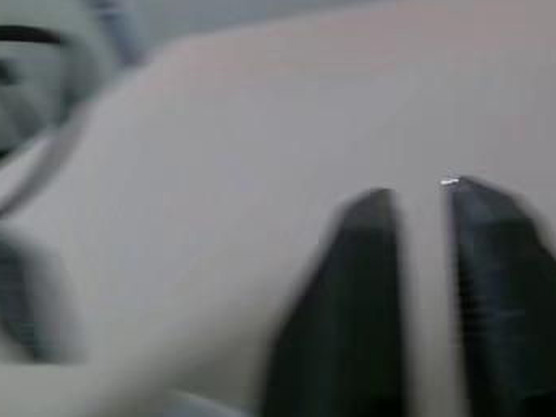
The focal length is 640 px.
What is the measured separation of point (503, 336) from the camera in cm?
6.3

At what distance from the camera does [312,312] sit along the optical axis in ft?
0.235

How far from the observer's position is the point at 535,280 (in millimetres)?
68

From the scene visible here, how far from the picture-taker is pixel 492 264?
0.230 ft

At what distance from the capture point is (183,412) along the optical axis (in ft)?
0.997

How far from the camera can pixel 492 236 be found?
0.073 metres
